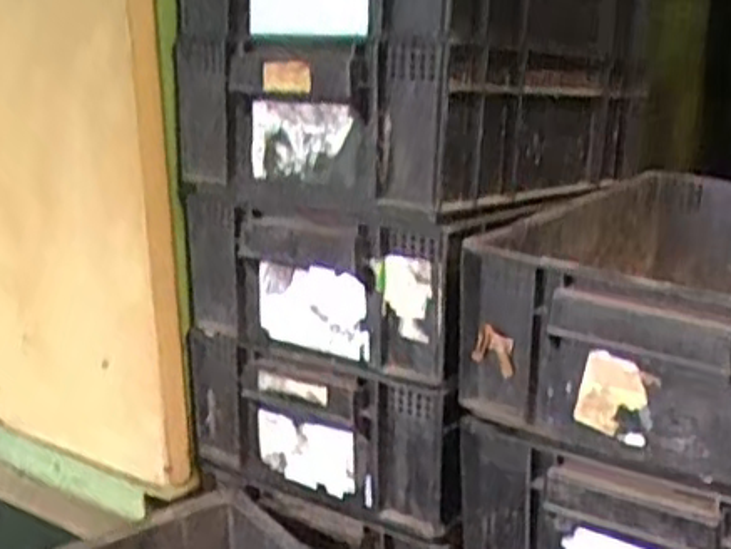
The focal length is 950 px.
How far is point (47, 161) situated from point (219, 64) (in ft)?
0.66

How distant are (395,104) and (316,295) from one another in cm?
15.3

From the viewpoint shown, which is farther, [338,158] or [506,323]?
[338,158]

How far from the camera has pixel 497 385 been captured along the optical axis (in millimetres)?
607

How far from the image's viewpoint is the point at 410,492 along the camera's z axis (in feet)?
2.18

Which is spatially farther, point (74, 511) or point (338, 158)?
point (74, 511)

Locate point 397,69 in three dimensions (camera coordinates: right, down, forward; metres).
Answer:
(0.020, -0.131, 0.605)

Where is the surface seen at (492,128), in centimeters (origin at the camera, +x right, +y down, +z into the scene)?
(8.2, -9.4, 60.7)

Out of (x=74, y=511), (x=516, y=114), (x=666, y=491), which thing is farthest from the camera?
(x=74, y=511)

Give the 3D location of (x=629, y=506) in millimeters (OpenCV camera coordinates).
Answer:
(154, 135, 545)

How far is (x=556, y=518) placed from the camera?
0.59 meters

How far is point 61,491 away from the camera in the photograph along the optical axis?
3.149ft

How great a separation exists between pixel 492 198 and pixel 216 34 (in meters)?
0.23

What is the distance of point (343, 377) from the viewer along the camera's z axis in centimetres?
67.3

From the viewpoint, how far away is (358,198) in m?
0.64

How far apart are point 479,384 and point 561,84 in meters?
0.24

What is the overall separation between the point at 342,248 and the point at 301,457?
182 millimetres

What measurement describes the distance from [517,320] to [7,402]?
545 mm

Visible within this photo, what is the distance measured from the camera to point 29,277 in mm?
841

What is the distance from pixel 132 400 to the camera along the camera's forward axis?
78.5cm

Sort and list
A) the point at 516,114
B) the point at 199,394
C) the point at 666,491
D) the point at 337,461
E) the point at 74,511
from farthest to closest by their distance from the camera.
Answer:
the point at 74,511
the point at 199,394
the point at 337,461
the point at 516,114
the point at 666,491

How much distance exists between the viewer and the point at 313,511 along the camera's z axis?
0.73 meters
